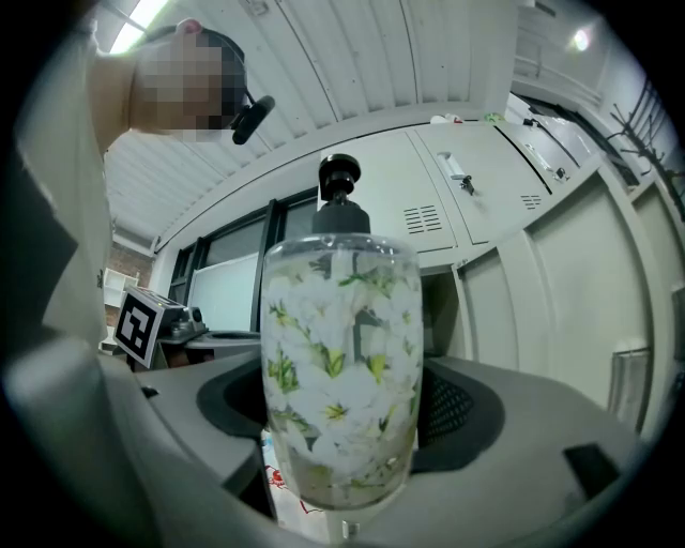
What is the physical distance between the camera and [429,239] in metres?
0.282

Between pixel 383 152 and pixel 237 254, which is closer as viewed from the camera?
pixel 383 152

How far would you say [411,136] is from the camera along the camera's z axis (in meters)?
0.375

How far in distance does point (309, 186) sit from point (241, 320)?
1440mm

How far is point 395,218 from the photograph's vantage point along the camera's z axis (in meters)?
0.316

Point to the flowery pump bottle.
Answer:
(340, 364)

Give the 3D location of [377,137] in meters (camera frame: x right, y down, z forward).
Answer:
(0.107, -0.429, 0.418)

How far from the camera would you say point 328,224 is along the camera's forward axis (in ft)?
0.274

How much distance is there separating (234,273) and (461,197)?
1907 mm

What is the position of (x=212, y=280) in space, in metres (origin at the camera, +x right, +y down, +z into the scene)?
(-1.634, 0.104, 1.686)

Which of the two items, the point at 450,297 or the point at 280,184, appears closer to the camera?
the point at 450,297

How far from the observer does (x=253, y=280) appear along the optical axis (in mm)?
1398

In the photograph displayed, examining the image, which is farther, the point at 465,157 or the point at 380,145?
the point at 380,145

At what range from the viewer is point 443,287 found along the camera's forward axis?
0.392 meters

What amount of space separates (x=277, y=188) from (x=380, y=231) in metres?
1.557

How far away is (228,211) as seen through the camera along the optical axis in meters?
1.656

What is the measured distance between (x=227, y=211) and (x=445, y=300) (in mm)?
2273

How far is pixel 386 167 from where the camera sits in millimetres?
365
